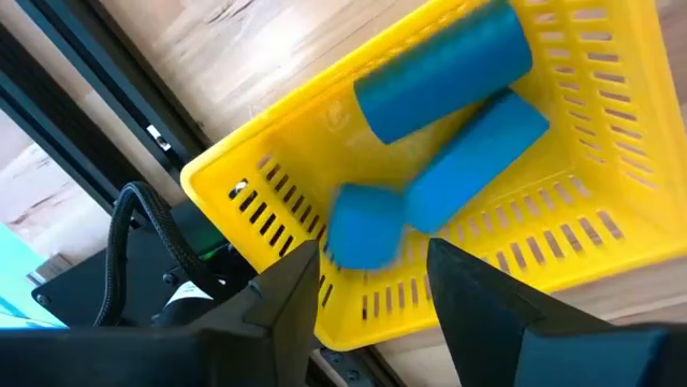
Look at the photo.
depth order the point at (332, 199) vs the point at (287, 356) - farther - the point at (332, 199)
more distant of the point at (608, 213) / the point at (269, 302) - the point at (608, 213)
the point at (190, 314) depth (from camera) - 15.7cm
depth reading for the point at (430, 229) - 16.6cm
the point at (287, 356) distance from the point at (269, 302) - 1.1cm
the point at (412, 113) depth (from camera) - 13.6cm
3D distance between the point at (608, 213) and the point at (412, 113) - 8.9cm
